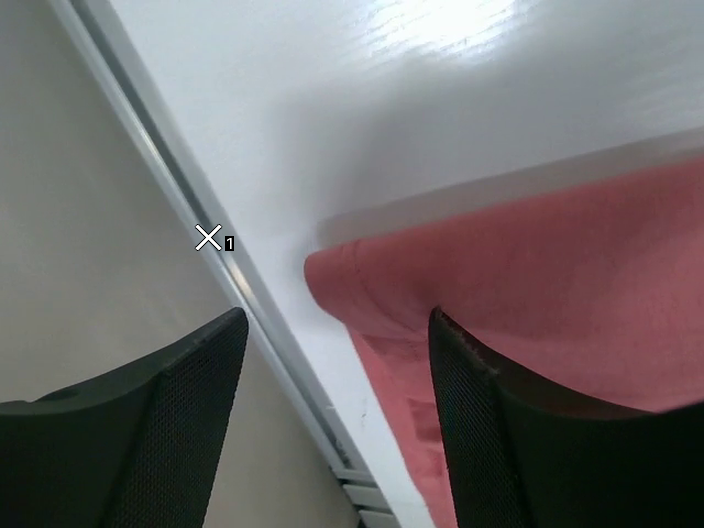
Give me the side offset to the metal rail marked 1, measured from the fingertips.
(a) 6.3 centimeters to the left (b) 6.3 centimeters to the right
a
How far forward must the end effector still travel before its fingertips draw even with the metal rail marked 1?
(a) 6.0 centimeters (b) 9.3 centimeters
a
